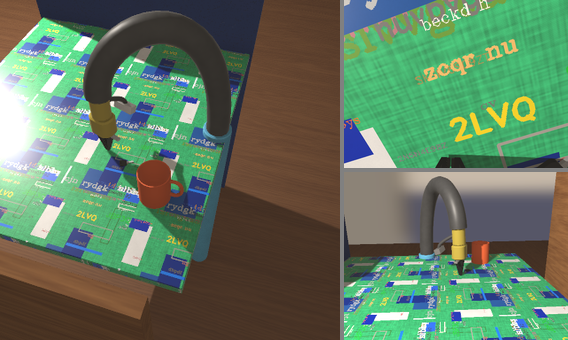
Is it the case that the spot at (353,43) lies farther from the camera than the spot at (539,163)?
Nope.
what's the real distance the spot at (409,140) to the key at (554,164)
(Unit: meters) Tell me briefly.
roughly 0.100 m
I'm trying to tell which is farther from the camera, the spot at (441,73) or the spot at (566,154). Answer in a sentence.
That would be the spot at (566,154).
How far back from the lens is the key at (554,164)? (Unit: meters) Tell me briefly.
0.118 m or so.
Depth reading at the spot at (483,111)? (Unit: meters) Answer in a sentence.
Its depth is about 0.107 m.
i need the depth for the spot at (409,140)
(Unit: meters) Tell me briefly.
Roughly 0.113 m from the viewpoint.
